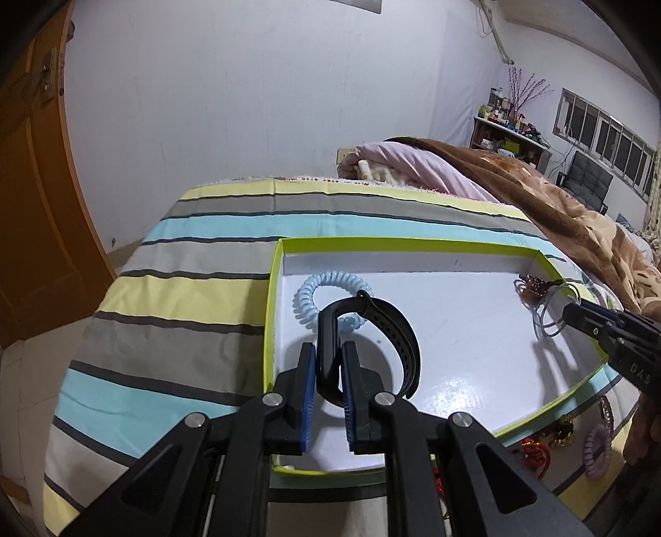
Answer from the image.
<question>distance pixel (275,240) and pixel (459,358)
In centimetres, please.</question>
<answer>Approximately 18.6 cm</answer>
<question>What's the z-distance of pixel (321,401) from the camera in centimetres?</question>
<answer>Approximately 12.7 cm</answer>
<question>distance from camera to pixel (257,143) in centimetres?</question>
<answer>Approximately 102.0 cm</answer>
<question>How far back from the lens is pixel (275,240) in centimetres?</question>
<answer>Approximately 23.4 cm</answer>
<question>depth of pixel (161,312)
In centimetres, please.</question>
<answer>Approximately 15.9 cm</answer>
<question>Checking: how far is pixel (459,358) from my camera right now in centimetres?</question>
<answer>Approximately 15.0 cm</answer>
